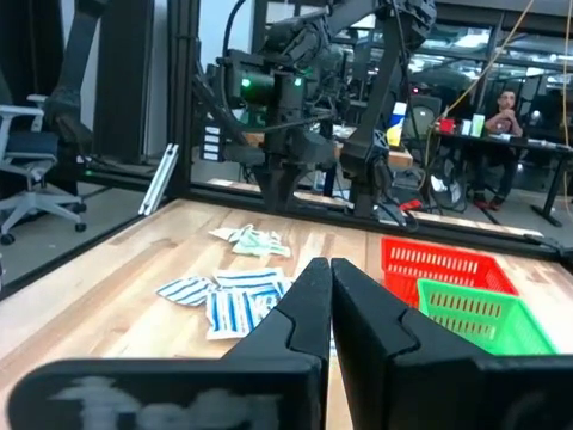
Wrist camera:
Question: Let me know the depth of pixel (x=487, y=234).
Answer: 730 mm

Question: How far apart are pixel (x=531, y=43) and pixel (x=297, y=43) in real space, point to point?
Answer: 4031 mm

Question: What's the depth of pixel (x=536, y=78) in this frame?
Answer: 3625 mm

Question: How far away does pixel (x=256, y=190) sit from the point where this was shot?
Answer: 876 mm

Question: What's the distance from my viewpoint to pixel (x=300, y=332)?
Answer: 66 mm

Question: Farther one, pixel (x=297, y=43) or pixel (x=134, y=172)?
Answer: Pixel (x=134, y=172)

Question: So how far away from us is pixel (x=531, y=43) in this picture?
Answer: 3539 mm

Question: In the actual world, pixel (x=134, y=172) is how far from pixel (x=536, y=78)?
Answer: 4102 mm

